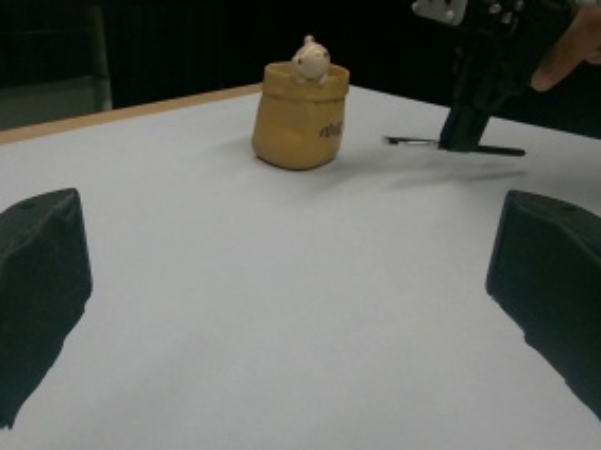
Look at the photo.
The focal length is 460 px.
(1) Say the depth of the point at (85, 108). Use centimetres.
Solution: 178.1
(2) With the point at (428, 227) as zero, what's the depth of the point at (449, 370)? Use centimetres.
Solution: -12.4
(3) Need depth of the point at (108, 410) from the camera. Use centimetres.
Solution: 16.9
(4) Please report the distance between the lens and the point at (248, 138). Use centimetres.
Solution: 48.0
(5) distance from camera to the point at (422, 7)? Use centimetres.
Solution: 36.1
